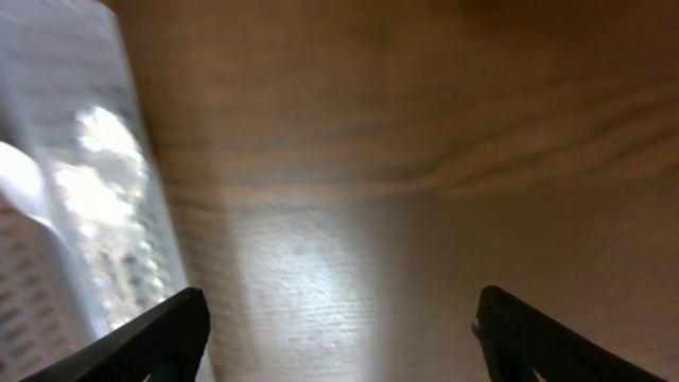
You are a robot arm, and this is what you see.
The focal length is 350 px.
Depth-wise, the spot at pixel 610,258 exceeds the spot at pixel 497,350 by 0.152 m.
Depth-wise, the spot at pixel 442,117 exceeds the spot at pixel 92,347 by 0.155 m.
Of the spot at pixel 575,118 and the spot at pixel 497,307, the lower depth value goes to the spot at pixel 497,307.
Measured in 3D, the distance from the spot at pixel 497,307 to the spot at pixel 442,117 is 0.155 m.
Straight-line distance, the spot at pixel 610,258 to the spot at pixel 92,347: 0.293 m.
